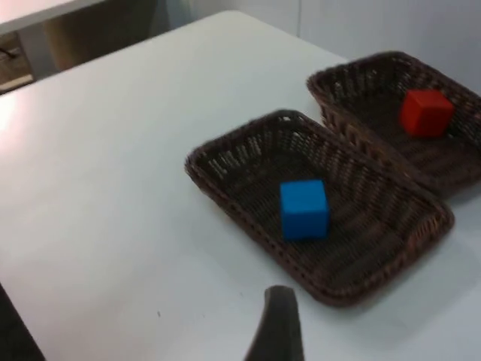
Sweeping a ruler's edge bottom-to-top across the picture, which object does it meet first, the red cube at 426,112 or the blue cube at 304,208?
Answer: The blue cube.
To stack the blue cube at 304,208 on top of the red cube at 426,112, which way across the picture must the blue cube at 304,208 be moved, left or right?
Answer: Right.
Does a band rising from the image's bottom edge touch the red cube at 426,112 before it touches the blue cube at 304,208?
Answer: No.
